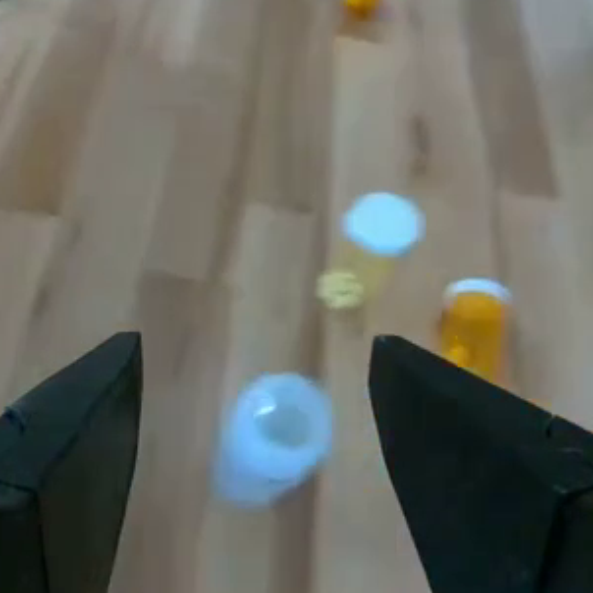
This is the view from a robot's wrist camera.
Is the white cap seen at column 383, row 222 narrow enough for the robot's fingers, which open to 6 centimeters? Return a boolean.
True
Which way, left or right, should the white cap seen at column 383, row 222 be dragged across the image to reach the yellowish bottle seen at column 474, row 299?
Right
